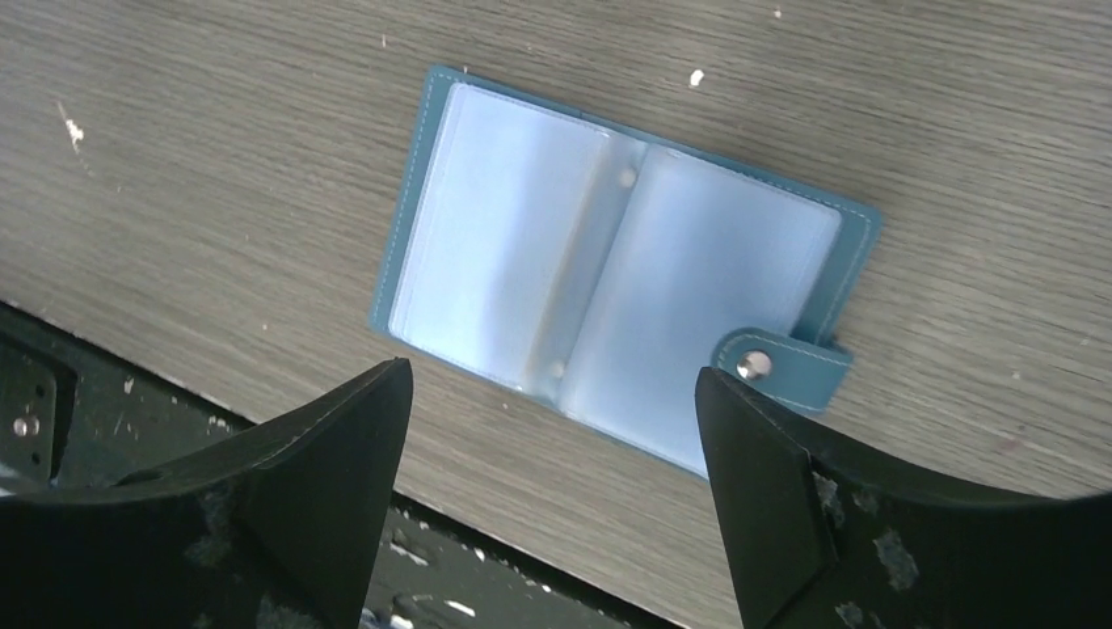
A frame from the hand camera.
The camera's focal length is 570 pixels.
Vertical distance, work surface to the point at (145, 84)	0.0 centimeters
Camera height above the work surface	19.7 centimeters
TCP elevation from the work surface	6.0 centimeters
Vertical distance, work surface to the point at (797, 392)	1.8 centimeters
